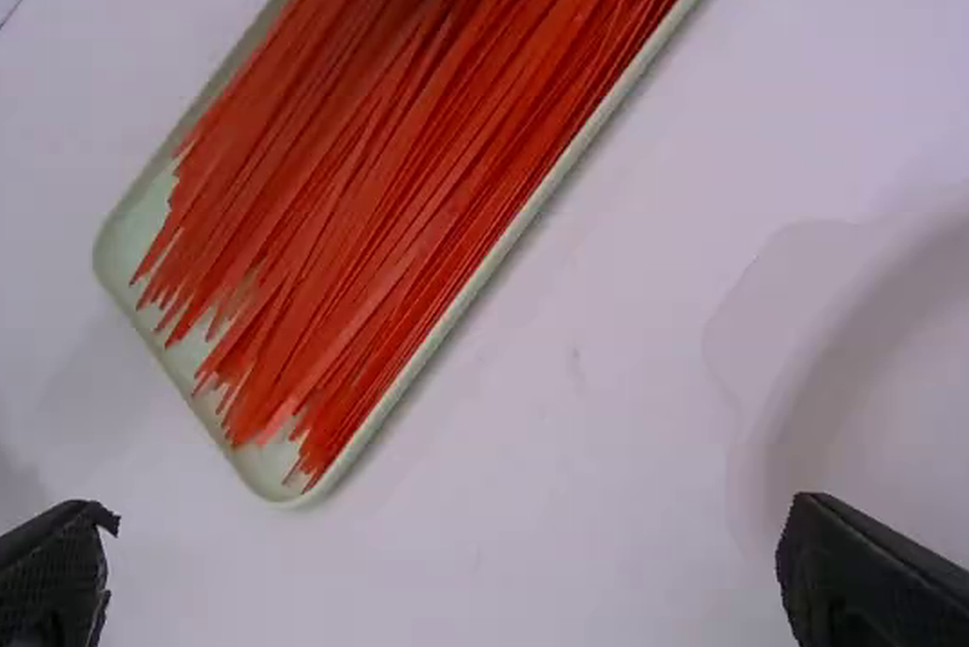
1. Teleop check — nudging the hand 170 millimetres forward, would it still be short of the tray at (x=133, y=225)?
yes
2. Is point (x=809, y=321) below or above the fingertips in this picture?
In the picture, point (x=809, y=321) is above the fingertips.
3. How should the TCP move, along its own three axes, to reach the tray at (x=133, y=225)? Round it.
In the end effector's own frame, reaching the tray at (x=133, y=225) takes a move of 20 centimetres left, 9 centimetres down and 35 centimetres forward.
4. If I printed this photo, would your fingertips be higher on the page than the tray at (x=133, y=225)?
No.
